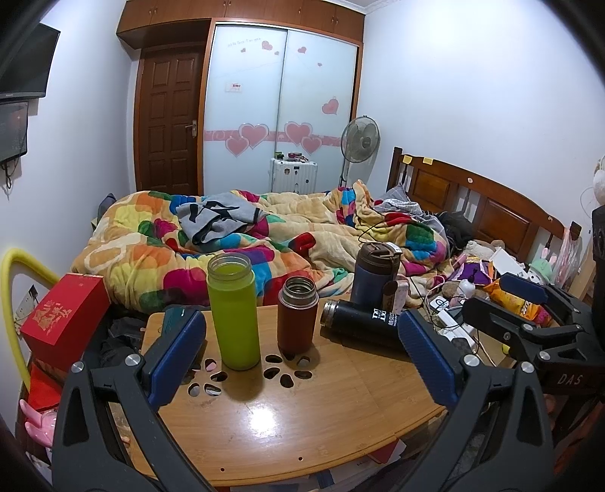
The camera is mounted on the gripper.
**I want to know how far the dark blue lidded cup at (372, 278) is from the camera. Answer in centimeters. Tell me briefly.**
It's roughly 39.6 centimeters from the lens.

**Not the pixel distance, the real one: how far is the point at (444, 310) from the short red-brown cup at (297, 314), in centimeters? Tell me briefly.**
That's roughly 64.2 centimeters.

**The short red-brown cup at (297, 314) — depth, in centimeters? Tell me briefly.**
I'd estimate 31.9 centimeters.

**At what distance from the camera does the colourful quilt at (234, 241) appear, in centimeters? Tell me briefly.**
Maybe 77.9 centimeters.

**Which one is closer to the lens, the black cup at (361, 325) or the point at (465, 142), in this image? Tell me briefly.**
The black cup at (361, 325) is closest.

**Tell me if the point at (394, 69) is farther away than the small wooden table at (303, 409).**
Yes

